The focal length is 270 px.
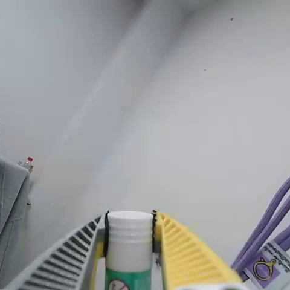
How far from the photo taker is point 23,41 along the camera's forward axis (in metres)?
1.772

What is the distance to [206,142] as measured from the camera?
1160 millimetres

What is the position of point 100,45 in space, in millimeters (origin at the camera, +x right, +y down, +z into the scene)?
(-325, -732, 1994)

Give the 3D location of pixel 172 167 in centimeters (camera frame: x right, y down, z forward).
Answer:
(12.3, 10.2, 123.5)

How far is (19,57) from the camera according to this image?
5.779 ft

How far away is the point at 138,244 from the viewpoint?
0.451ft

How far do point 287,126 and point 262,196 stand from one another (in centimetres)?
25.2

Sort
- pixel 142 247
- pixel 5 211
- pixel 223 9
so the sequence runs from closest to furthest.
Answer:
pixel 142 247, pixel 5 211, pixel 223 9

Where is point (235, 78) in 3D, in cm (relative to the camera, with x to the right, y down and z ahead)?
(40.5, -29.7, 125.1)

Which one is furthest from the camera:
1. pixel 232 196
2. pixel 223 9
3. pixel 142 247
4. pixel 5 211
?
pixel 223 9

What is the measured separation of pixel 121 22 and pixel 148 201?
144.7 cm

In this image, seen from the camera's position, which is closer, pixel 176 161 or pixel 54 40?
pixel 176 161

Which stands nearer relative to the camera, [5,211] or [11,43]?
[5,211]

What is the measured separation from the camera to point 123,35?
206.2 cm

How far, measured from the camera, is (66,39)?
6.224 feet

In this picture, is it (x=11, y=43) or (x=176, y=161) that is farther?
(x=11, y=43)

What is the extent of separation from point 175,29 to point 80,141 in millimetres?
1068

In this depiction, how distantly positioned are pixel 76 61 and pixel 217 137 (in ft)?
4.092

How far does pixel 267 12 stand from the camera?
52.89 inches

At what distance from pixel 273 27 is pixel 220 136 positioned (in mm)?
574

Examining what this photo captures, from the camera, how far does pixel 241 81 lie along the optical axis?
1.206 metres

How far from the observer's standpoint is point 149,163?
1380mm

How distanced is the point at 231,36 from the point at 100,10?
1.040 metres
